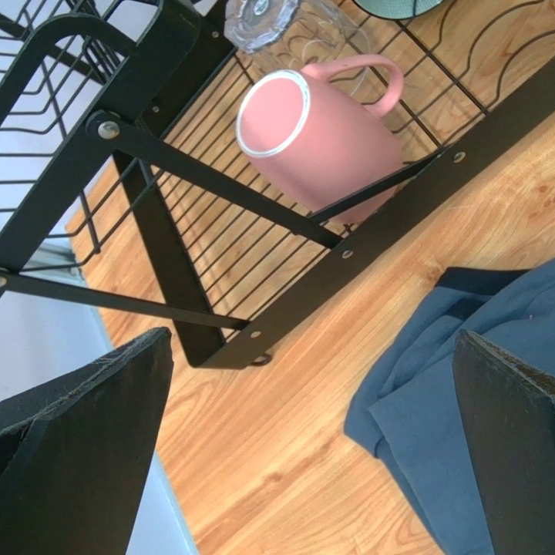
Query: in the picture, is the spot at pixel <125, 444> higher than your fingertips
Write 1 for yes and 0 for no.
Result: 0
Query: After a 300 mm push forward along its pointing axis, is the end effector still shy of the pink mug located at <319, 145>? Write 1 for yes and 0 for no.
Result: 0
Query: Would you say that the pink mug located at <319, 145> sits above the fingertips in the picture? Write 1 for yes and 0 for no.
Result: 1
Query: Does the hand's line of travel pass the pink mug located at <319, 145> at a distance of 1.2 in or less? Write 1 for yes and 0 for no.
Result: 0
